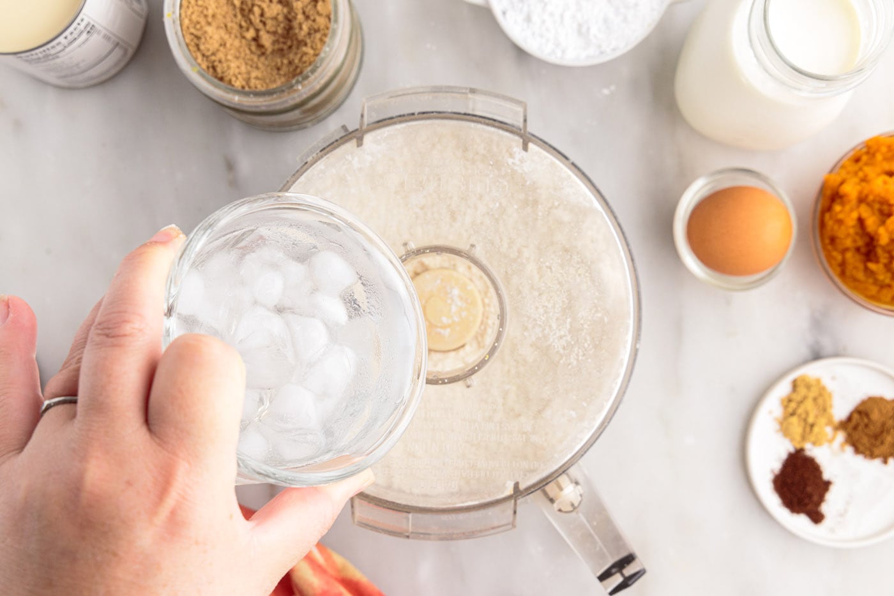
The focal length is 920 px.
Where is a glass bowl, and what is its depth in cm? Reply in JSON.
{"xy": [306, 332], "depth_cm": 35.6}
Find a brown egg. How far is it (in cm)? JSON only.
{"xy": [739, 230], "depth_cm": 47.2}
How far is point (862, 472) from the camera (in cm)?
50.8
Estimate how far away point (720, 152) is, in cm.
51.8
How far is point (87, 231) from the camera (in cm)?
51.7
